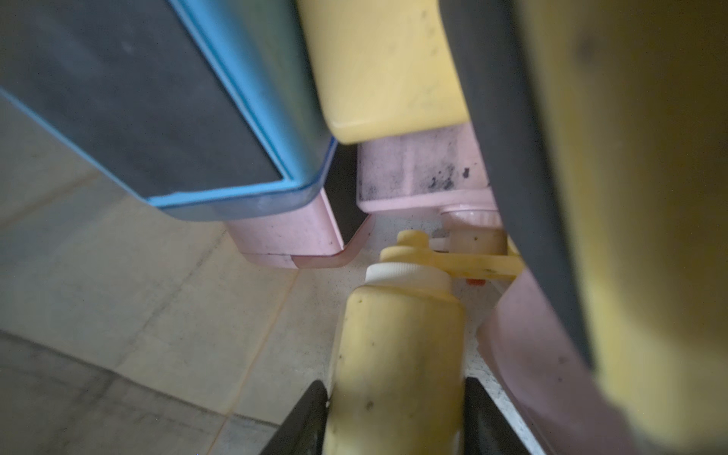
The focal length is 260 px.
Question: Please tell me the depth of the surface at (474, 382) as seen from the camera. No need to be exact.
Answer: Somewhere near 0.08 m.

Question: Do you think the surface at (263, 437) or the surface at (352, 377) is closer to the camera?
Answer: Going with the surface at (352, 377).

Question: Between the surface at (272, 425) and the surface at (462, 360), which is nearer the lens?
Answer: The surface at (462, 360) is nearer.

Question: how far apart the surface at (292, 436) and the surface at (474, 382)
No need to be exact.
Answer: Around 0.05 m, point to point.

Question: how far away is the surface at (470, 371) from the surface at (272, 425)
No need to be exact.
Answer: Estimated: 0.10 m.

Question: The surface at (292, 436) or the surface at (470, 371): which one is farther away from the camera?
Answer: Farther: the surface at (470, 371)

